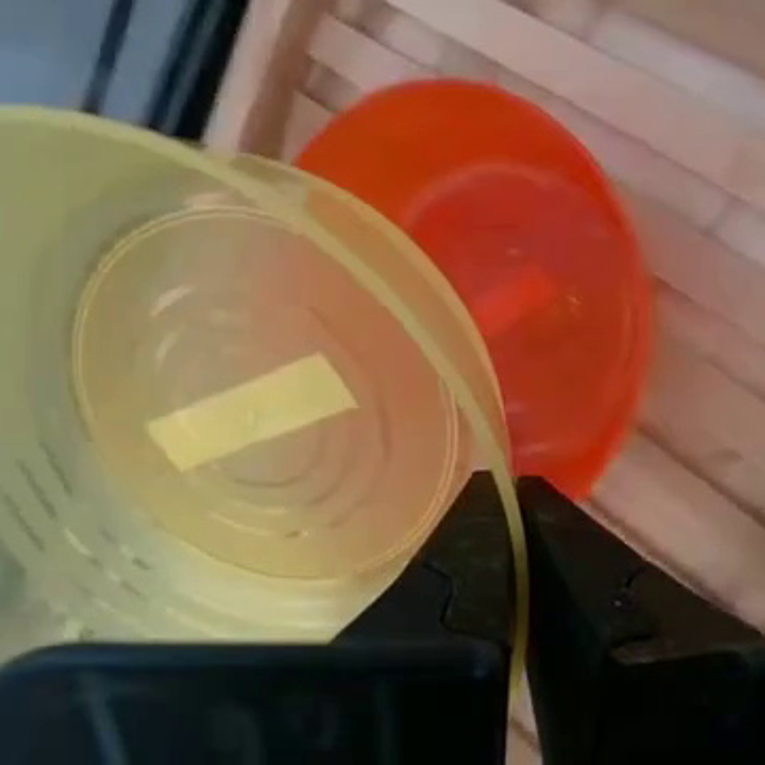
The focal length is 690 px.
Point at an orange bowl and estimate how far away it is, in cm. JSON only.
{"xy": [515, 268], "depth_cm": 20.1}
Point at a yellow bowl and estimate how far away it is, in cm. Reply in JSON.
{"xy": [122, 404], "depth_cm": 13.4}
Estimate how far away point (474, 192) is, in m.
0.199
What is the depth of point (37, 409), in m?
0.133
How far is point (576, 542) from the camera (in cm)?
7.8
